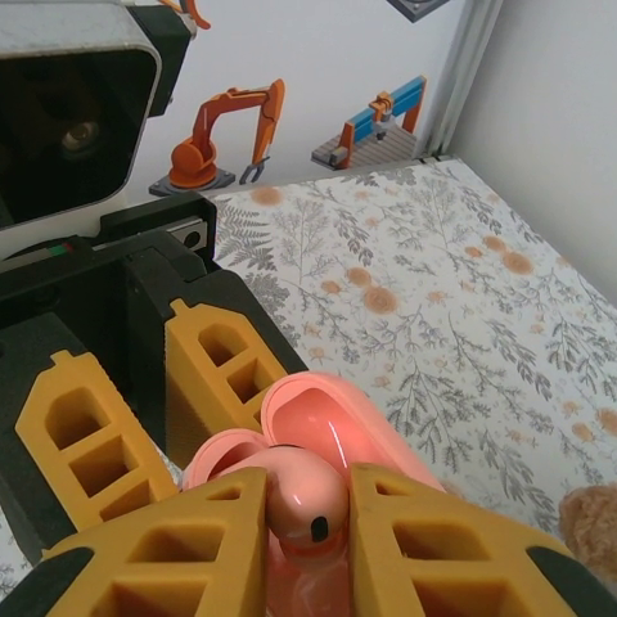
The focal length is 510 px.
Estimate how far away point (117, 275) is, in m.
0.13
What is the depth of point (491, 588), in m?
0.06
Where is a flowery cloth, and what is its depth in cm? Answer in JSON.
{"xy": [401, 277], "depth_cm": 59.4}
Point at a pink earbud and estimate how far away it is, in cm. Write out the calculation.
Location: (307, 498)
Endpoints: (258, 452), (342, 548)
Size in pixels = sqrt((342 - 258)**2 + (548 - 452)**2) = 128 px
Physical size ~ 2.2 cm
Depth = focal length * physical size / size in pixels = 510 * 2.2 / 128 = 8.8 cm
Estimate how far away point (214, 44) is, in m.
0.60
